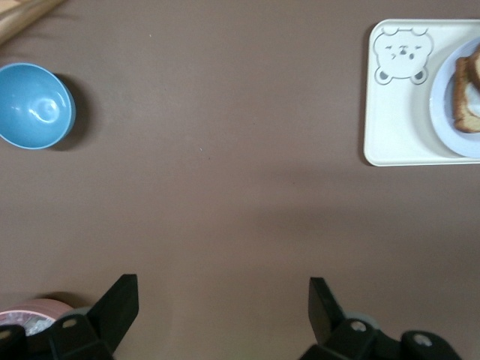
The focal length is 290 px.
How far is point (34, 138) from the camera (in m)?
0.501
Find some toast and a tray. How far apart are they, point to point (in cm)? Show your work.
Toast: pixel (467, 121), depth ≈ 54.0 cm
Tray: pixel (400, 135), depth ≈ 56.6 cm
Offset in the image plane ≈ 11.4 cm
Depth offset = 56.6 − 54.0 = 2.6 cm
Total distance = √(offset in the image plane² + depth offset²) = √(11.4² + 2.6²) = 11.7 cm
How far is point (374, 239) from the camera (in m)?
0.601
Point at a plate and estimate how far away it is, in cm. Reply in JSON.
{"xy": [466, 144], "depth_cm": 57.7}
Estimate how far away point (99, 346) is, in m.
0.085
